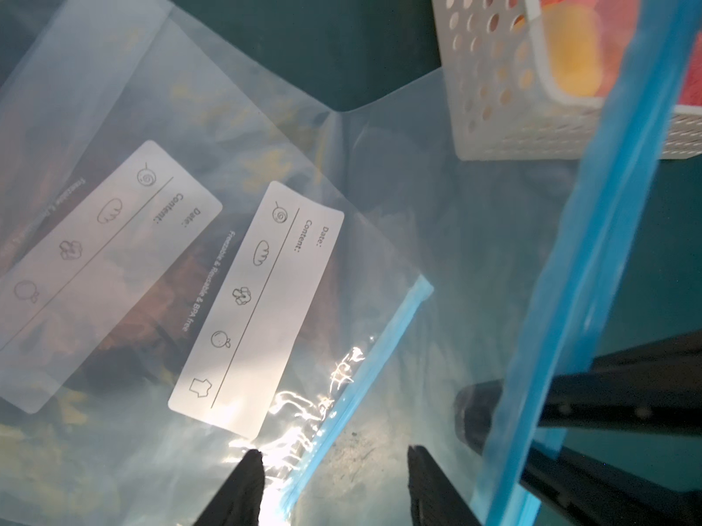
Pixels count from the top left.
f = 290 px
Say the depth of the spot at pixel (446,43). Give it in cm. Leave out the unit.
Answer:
22.4
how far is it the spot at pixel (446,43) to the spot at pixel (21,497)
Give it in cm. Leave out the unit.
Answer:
35.2
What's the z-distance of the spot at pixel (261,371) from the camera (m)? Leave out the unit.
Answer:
0.169
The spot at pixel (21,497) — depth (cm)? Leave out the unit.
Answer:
12.6
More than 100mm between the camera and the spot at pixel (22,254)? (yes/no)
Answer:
yes
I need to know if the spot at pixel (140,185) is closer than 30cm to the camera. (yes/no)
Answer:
yes
